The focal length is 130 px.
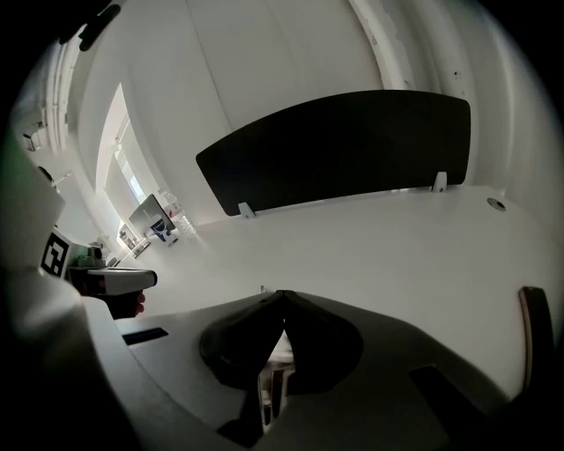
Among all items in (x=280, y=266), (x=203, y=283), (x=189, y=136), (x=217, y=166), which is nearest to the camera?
(x=280, y=266)

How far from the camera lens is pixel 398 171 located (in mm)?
254

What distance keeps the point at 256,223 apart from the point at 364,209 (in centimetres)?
30.9

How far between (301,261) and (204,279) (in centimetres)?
24.3

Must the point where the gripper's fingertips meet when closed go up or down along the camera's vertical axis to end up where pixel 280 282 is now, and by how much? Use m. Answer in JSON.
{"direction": "down", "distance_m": 0.044}

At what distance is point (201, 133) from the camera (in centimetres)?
40.3

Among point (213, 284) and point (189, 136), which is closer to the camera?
point (213, 284)

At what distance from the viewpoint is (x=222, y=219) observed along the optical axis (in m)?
0.55

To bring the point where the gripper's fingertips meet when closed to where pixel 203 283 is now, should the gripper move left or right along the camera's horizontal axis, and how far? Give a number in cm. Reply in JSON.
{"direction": "left", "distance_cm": 19.2}

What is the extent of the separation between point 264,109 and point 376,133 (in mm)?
339

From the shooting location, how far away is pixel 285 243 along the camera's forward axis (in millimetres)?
298

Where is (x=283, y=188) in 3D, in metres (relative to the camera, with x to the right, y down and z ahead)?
(-0.004, -0.112, 0.361)

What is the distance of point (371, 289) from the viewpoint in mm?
166

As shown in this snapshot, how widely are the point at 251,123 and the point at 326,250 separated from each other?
338mm

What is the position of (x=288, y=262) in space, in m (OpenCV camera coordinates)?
(0.008, 0.067, 0.256)

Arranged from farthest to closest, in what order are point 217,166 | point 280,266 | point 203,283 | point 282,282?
point 217,166 > point 203,283 > point 280,266 > point 282,282

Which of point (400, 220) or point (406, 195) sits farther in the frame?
point (406, 195)

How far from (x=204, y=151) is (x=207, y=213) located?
1.033ft

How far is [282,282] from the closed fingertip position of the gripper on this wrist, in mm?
128

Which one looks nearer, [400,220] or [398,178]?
[400,220]

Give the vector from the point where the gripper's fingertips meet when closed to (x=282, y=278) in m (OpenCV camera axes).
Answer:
(0.003, 0.039, 0.125)

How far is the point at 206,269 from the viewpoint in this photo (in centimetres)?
31.7

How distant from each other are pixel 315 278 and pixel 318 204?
0.753ft

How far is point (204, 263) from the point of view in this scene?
33.9 centimetres

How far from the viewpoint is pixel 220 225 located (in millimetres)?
481

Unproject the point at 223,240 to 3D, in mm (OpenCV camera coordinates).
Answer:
(-194, 38, 398)

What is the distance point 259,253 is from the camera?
30.2 centimetres
